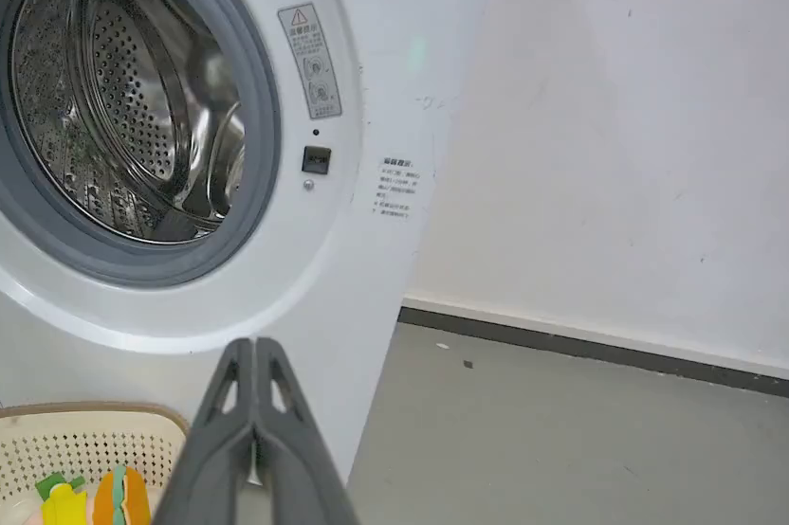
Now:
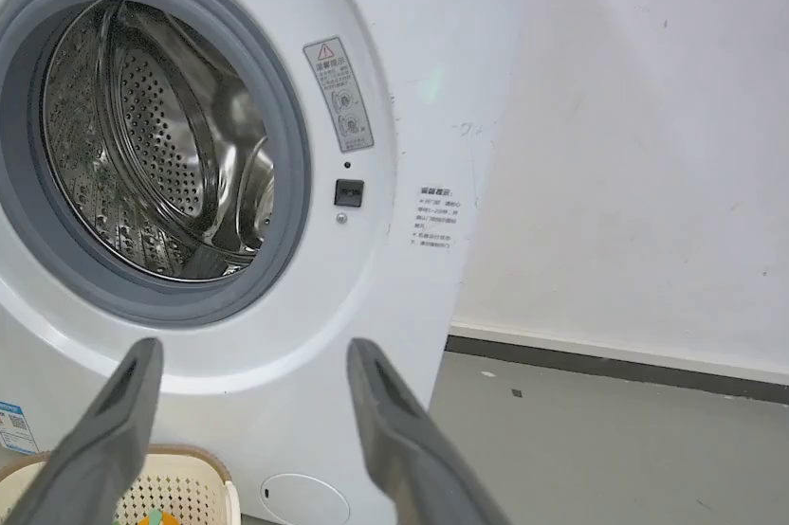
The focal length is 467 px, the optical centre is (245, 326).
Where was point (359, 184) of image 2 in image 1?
[326, 152]
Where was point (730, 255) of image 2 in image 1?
[672, 242]
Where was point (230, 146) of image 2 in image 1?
[204, 109]
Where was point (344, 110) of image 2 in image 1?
[315, 77]
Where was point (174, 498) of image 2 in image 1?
[138, 455]
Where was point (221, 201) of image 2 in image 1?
[193, 165]
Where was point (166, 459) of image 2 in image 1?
[129, 416]
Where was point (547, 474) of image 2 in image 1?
[491, 439]
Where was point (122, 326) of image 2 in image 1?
[89, 284]
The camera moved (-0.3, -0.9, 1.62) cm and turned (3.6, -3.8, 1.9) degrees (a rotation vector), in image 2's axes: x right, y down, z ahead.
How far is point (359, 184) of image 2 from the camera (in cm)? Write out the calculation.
In image 1: (326, 152)
Lens distortion: small
With the camera's turn undone = (326, 152) rotated by (-3.6, 3.8, -1.9) degrees = (351, 180)
Disparity in x = 351 − 359 = -8 px, too small to triangulate
Depth ≈ 37.2 cm
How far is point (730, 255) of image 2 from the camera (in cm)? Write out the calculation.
In image 1: (672, 242)
Lens distortion: too large to triangulate
Depth ≈ 72.2 cm
